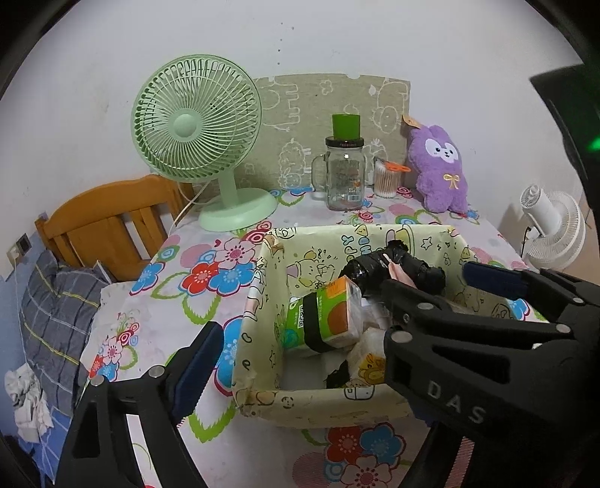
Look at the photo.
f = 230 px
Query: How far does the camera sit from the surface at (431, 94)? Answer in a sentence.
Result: The distance between the lens and the surface at (431, 94) is 38.5 cm.
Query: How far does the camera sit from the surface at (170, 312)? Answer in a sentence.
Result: In this image, the depth of the surface at (170, 312) is roughly 26.9 cm.
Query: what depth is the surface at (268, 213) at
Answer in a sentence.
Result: From the viewpoint of this photo, the surface at (268, 213) is 44.6 cm away.
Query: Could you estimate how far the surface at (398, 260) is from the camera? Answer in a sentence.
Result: From the viewpoint of this photo, the surface at (398, 260) is 19.7 cm away.
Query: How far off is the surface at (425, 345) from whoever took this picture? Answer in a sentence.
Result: The surface at (425, 345) is at a depth of 6.2 cm.
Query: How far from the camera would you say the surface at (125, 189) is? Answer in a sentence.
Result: Relative to the camera, the surface at (125, 189) sits at a depth of 49.3 cm.
